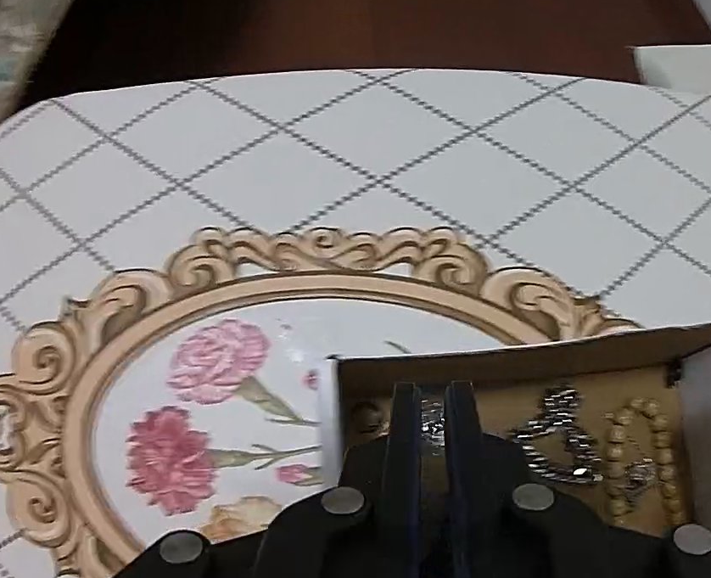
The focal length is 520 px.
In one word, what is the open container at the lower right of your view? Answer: Box
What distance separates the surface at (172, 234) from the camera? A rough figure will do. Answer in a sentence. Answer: I'd say 25cm.
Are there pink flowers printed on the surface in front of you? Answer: Yes, pink flowers are printed on it.
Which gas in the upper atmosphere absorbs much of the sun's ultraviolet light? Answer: Ozone
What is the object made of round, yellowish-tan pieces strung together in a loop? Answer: A beaded bracelet
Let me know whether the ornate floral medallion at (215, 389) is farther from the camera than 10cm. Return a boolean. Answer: True
